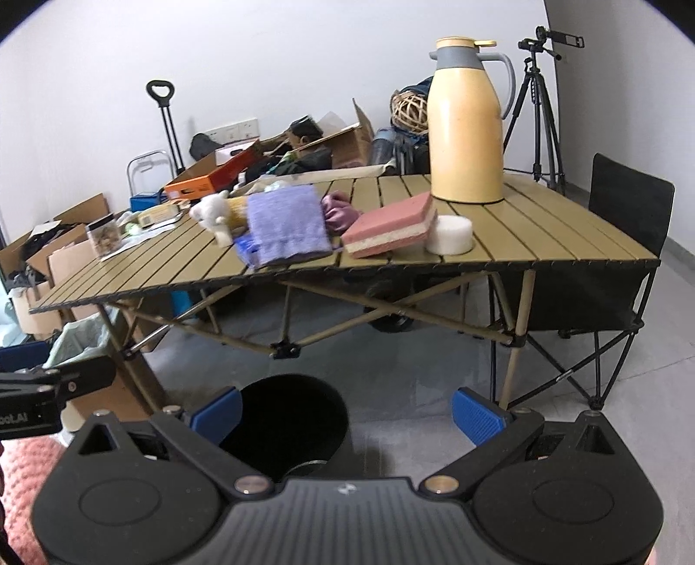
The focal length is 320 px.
1. Would pixel (596, 390) be farther from the viewpoint than pixel (138, 77)? Answer in JSON.
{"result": false}
2. what is distance of pixel (89, 202) to the camera
Give it in cm. Answer in JSON.
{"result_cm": 131}
3. Which is further into the scene, pixel (102, 179) or pixel (470, 129)? Answer in JSON.
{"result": "pixel (102, 179)"}
4. What's the extra depth of pixel (249, 377) beyond pixel (427, 268)? Give it in cm. Answer in JSON.
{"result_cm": 60}
5. Roughly how far is pixel (102, 179) from pixel (249, 377) in the actual scene? Give it in cm. Answer in JSON.
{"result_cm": 145}
